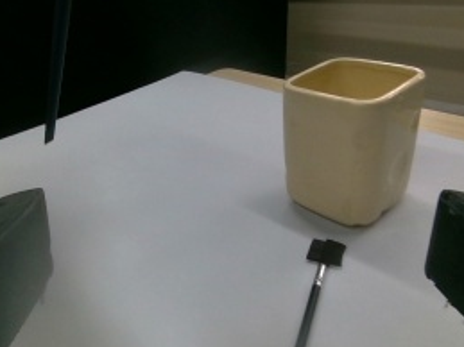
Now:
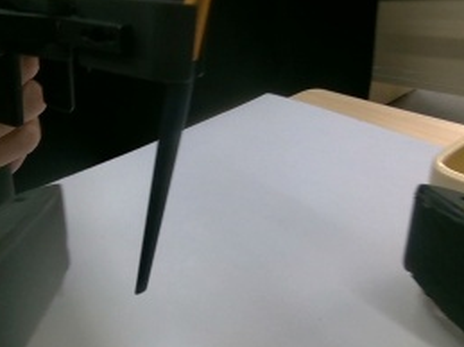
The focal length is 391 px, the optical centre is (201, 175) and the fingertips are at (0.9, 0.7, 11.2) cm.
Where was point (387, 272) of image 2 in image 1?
[272, 189]
